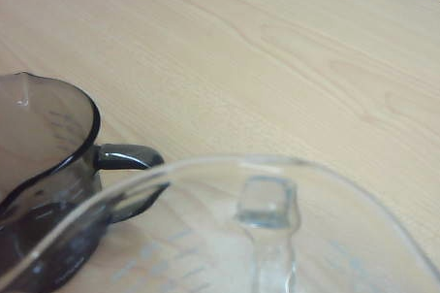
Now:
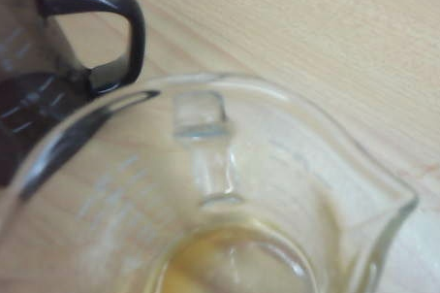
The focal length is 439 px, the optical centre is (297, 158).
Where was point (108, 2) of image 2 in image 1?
[143, 163]
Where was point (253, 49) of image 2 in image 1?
[240, 197]
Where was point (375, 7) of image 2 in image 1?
[338, 172]
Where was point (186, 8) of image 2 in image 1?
[189, 158]
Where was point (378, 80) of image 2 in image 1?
[337, 231]
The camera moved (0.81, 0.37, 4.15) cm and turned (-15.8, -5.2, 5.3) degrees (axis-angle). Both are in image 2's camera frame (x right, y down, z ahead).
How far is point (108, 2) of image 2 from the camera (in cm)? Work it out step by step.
Same point in image 1: (143, 163)
Lens distortion: small
Corrected for the turn = (143, 163) rotated by (15.8, 5.2, -5.3) degrees = (178, 54)
Disparity in x = 178 - 108 = 70 px
Pixels from centre = 178 - 297 = -119 px
Depth = (focal length * move right - pixels from centre * move ahead) / disparity = (439 * 0.81 - (-119) * 4.15) / 70 = (355.59 - (-493.85)) / 70 = 849.44 / 70 = 12.1 cm
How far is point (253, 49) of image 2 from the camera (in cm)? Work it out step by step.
Same point in image 1: (240, 197)
Lens distortion: small
Corrected for the turn = (240, 197) rotated by (15.8, 5.2, -5.3) degrees = (278, 78)
Disparity in y = 78 - 49 = 29 px
Pixels from centre = 78 - 158 = -80 px
Depth = (focal length * move down - pixels from centre * move ahead) / disparity = (439 * 0.37 - (-80) * 4.15) / 29 = (162.43 - (-332)) / 29 = 494.43 / 29 = 17.0 cm
